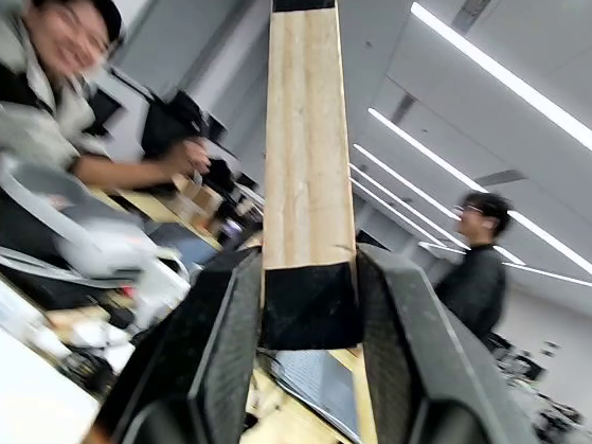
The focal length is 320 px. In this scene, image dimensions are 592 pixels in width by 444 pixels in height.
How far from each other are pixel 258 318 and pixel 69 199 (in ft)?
2.510

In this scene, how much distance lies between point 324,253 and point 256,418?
20.79 inches

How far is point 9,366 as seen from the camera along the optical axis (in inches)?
14.24

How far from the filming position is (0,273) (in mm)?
479

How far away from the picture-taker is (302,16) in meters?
0.144

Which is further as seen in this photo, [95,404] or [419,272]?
[95,404]

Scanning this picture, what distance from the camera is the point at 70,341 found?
43.6 centimetres

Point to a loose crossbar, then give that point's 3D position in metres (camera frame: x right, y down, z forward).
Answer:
(306, 160), at (0.004, -0.022, 0.117)

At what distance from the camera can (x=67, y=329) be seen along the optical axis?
1.520ft

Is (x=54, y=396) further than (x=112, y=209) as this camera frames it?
No

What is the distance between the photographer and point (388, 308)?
0.208 feet

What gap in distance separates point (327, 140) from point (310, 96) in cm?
2.2

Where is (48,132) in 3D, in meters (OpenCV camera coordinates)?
(-0.566, -0.203, 0.769)

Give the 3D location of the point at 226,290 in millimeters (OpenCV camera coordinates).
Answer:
(-15, 15, 68)

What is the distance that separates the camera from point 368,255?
0.277 feet

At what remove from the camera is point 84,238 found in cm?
51.9

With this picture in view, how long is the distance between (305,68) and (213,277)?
10.0cm

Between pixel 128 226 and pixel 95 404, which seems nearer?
pixel 95 404
